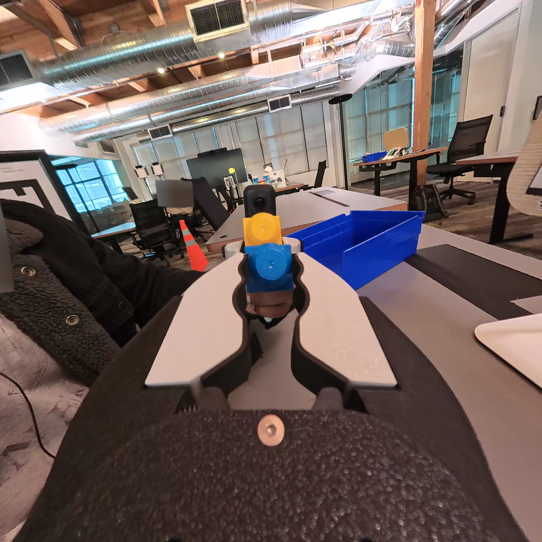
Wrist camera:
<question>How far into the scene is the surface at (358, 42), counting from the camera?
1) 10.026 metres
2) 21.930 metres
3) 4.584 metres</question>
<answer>3</answer>
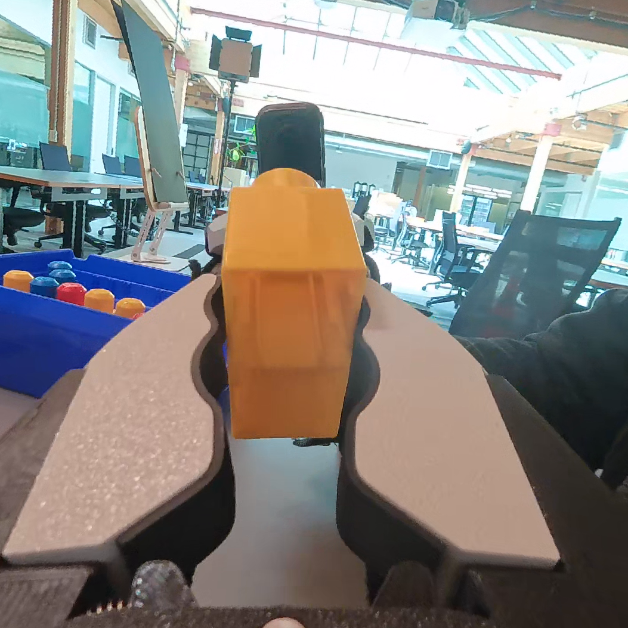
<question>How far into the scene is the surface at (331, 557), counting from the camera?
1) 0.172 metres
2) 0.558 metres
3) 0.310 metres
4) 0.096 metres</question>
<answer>3</answer>
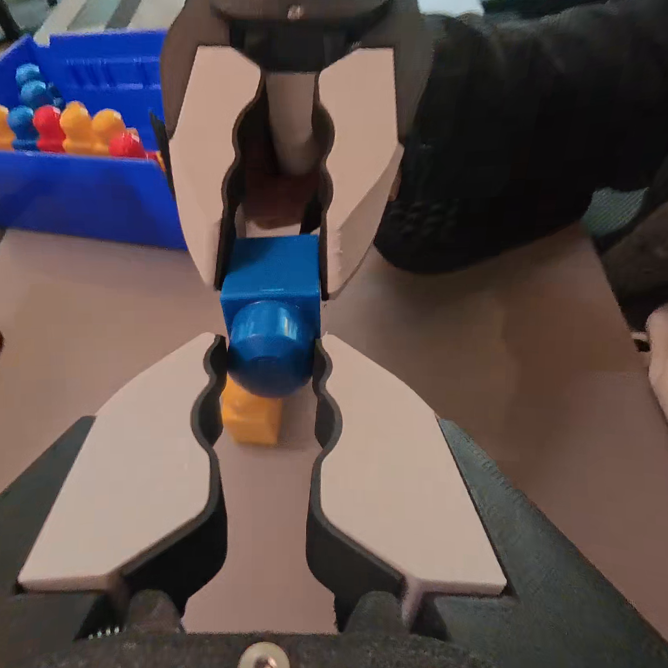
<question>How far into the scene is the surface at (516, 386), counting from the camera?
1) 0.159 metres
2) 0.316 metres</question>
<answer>2</answer>
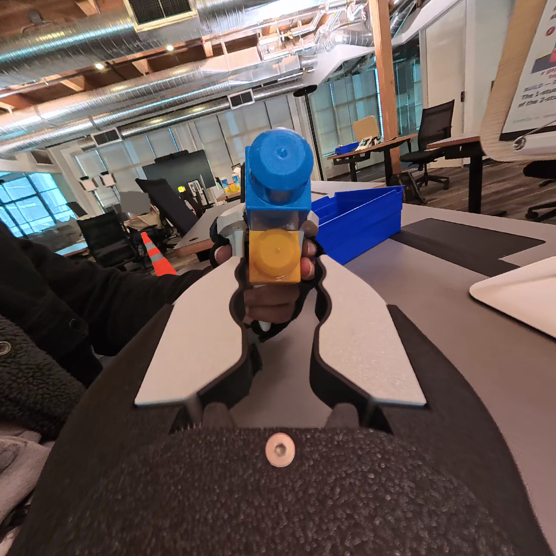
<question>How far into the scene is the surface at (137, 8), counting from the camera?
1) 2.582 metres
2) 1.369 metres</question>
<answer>1</answer>
